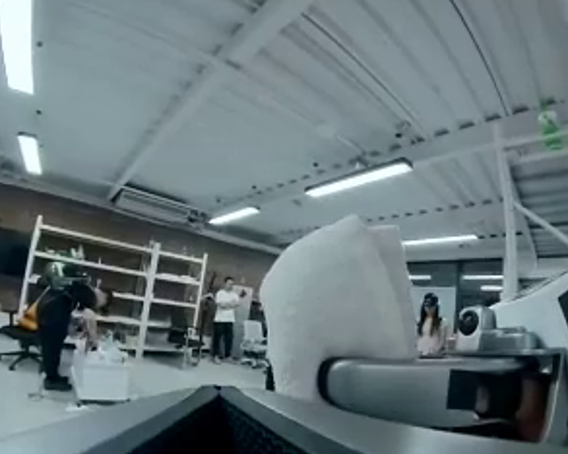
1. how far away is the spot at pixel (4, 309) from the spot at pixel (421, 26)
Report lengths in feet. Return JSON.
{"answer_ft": 19.0}
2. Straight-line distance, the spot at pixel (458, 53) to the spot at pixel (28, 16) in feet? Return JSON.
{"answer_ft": 8.6}
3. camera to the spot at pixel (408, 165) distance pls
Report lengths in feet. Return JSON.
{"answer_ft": 8.6}
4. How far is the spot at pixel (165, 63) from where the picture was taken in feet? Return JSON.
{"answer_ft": 6.5}
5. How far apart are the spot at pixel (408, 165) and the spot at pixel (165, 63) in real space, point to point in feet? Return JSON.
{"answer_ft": 7.2}
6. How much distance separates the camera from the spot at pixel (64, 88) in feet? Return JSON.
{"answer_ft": 6.8}
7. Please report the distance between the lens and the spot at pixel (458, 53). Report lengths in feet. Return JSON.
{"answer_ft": 6.0}
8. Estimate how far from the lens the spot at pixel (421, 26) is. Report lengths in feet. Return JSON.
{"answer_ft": 5.5}
